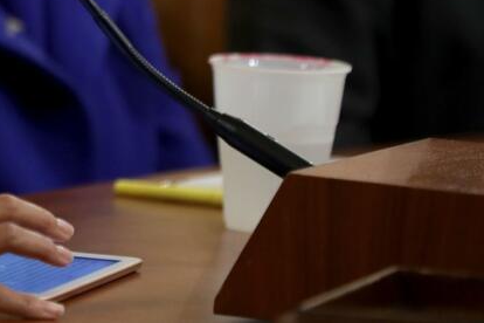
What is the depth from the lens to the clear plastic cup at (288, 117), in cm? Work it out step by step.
Edge pixels: (250, 53), (250, 232)
True size across the view: about 10.2 cm
Size in pixels = 232 - 53 = 179 px
Focal length: about 8950 px
Distance = focal length * true size / size in pixels = 8950 * 10.2 / 179 = 510.0 cm
